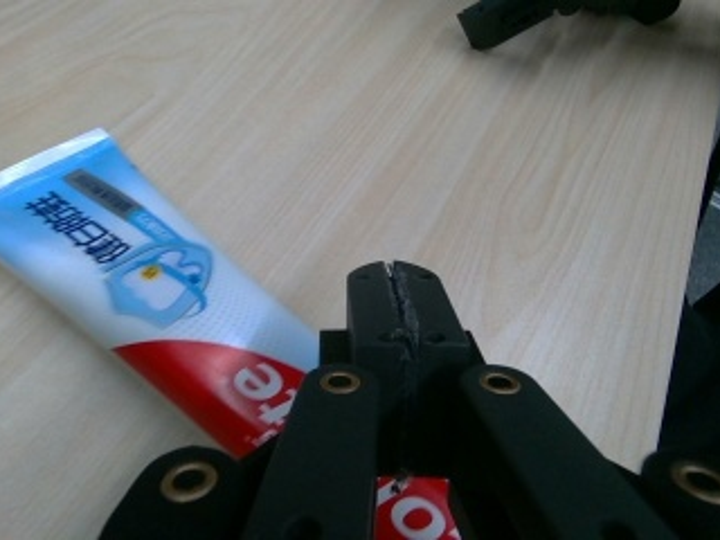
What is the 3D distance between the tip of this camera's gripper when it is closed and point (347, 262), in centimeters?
6.8

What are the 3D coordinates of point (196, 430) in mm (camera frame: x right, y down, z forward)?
(-48, 48, 143)

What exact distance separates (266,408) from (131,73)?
0.515 ft

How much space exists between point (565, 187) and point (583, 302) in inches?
2.24

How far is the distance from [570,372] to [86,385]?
163 millimetres

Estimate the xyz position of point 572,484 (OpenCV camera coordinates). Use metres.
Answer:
(0.023, 0.023, 0.053)

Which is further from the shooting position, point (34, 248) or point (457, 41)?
point (457, 41)

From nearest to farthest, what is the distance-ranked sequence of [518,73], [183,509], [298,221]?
[183,509] → [298,221] → [518,73]

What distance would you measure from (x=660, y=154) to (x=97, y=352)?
0.266m

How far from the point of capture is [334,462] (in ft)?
0.182

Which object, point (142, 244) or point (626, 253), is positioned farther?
point (626, 253)

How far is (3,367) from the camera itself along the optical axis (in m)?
0.138

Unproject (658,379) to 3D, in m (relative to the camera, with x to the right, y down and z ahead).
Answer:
(0.113, 0.042, 0.188)

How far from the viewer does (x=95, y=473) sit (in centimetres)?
13.2

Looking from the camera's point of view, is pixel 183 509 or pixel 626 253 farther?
pixel 626 253

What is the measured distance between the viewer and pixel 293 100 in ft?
0.692

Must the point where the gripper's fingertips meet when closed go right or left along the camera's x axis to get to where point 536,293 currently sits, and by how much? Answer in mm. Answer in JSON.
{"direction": "right", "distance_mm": 62}

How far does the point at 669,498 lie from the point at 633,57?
0.299m

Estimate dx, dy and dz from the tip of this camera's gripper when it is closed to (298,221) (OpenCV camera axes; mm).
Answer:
(-30, -26, 70)

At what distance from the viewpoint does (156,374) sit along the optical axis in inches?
4.90

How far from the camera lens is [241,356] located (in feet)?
0.409

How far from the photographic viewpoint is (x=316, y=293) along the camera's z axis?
172 mm

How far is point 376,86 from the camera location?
22.6 centimetres

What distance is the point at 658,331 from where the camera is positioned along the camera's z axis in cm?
19.8

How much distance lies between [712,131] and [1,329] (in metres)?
0.336

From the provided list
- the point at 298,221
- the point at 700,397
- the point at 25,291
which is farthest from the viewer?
the point at 700,397

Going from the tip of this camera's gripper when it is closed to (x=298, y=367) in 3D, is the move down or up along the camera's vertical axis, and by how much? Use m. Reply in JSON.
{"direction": "down", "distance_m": 0.018}
